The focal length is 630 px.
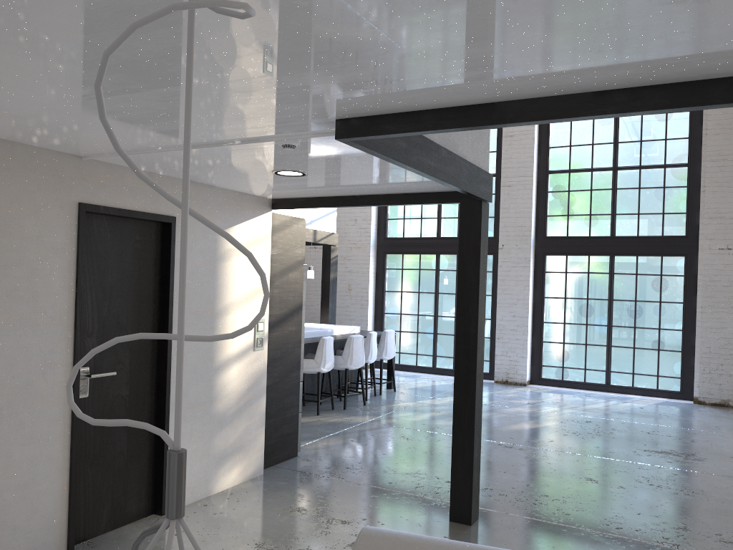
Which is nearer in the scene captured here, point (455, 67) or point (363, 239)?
point (455, 67)

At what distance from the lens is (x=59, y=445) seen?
11.8 feet

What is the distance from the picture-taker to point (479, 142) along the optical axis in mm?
4224

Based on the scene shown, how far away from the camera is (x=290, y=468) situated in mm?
5449

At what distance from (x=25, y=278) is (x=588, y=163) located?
9.17 metres

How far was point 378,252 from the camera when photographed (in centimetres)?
1220

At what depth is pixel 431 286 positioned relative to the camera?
38.5 feet

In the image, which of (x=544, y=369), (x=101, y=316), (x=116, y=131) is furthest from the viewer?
(x=544, y=369)

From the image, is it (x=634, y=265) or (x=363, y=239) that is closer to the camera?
(x=634, y=265)

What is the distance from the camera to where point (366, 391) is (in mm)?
8745

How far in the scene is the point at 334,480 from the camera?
5.15 metres

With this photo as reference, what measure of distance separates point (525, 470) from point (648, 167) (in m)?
6.37

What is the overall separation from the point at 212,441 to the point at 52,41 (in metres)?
3.42

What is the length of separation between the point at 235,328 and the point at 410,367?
23.9 feet

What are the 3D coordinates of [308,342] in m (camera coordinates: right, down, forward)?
(-0.70, 0.70, 7.73)

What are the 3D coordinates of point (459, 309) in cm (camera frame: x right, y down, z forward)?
(63, 17, 434)

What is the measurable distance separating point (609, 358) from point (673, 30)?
9332 millimetres

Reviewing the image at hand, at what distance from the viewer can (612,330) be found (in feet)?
33.6

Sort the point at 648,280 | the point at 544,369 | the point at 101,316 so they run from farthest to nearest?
the point at 544,369 > the point at 648,280 > the point at 101,316

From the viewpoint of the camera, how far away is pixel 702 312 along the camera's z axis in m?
9.36

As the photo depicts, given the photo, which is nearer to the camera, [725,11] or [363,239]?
[725,11]

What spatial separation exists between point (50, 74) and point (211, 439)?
314 centimetres

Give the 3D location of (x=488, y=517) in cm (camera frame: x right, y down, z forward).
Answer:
(85, 163, 445)
